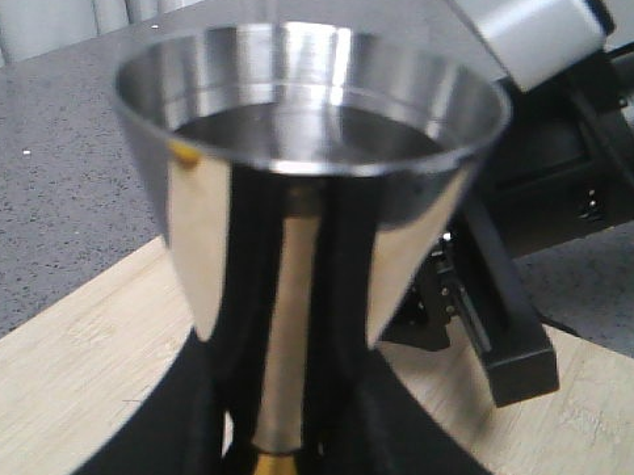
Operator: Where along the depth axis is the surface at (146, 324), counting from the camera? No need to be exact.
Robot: 11 inches
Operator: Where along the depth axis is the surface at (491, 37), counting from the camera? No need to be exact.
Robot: 7 inches
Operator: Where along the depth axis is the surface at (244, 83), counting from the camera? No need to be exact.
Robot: 4 inches
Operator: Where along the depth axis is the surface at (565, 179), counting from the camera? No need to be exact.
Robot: 8 inches
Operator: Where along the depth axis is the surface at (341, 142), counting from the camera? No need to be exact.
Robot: 4 inches
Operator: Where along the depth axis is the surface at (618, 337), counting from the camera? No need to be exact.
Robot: 12 inches
